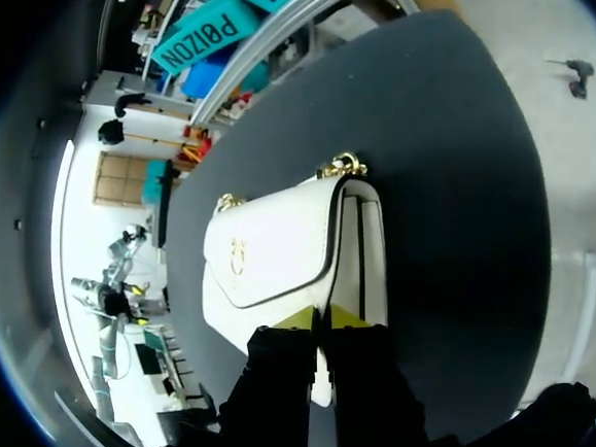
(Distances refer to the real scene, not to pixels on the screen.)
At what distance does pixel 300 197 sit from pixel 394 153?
73 mm

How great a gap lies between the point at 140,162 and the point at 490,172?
12.627 feet

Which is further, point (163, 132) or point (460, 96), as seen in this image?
point (163, 132)

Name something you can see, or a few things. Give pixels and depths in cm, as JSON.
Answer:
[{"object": "bag", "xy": [290, 262], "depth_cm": 12.5}]

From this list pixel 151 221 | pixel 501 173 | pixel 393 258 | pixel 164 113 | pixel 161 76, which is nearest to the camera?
pixel 501 173

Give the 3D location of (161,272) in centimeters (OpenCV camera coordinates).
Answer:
(-207.6, 72.1, 276.3)

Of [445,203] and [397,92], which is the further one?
[397,92]

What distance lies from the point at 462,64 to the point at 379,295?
0.581 ft

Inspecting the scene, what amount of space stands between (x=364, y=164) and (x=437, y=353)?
144mm

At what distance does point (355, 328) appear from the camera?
7.9 cm

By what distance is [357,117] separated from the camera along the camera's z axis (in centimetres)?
16.4

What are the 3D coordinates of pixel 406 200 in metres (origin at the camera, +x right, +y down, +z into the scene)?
(0.069, -0.015, 0.128)

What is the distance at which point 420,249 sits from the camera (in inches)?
4.62

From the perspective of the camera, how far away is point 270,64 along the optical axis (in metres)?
1.05

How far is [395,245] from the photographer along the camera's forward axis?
0.427 feet

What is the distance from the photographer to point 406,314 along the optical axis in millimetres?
119

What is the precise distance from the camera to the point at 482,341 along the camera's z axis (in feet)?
0.25

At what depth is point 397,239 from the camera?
0.424 ft
